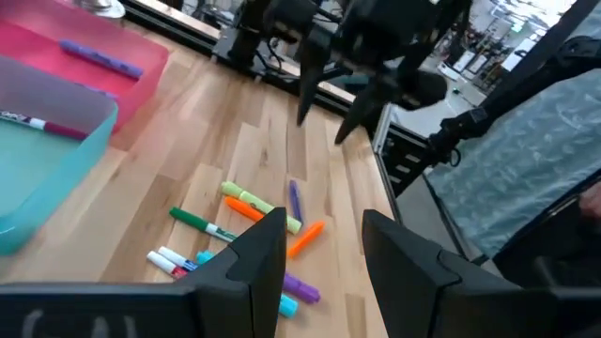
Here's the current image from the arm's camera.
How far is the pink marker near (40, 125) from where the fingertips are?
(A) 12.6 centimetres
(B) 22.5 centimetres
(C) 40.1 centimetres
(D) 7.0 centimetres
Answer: C
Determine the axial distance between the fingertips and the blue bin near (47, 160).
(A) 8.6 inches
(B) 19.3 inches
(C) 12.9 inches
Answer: A
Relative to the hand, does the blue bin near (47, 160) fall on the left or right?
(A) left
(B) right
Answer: A
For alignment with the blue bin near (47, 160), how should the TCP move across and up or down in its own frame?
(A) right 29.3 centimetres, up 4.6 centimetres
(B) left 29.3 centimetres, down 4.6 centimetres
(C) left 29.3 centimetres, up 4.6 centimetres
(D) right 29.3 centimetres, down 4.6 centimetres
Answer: B
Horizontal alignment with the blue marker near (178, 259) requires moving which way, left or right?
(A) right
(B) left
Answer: B
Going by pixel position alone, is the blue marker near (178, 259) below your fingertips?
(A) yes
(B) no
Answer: A
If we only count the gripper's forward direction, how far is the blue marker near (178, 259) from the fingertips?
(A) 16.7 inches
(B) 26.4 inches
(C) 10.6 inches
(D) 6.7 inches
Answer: D
